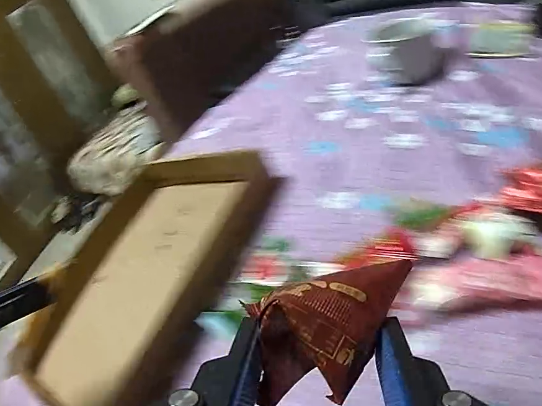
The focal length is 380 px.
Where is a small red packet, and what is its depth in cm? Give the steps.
Position in the image: (322, 323)
Edges: (327, 275), (343, 401)
Apparent span = √((343 - 327)² + (401 - 275)²) = 127 px
Physical span ≈ 3.9 cm
Depth = focal length × physical span / apparent span = 380 × 3.9 / 127 = 11.7 cm
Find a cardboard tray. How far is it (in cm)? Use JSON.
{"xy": [108, 349], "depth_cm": 29.5}
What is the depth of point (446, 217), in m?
0.250
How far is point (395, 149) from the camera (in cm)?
34.3
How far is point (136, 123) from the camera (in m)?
2.138
